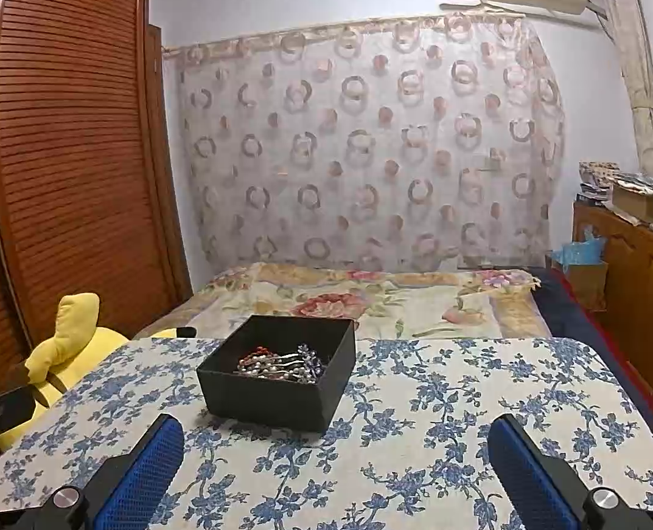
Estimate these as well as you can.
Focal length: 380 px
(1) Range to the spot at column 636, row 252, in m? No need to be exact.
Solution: 1.25 m
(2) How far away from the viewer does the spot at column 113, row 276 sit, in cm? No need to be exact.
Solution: 112 cm
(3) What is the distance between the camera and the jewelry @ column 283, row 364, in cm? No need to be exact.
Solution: 38 cm
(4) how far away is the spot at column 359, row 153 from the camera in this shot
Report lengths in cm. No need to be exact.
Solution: 210 cm
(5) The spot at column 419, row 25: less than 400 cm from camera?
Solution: Yes
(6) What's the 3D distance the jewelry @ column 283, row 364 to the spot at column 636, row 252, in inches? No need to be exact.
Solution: 66 in
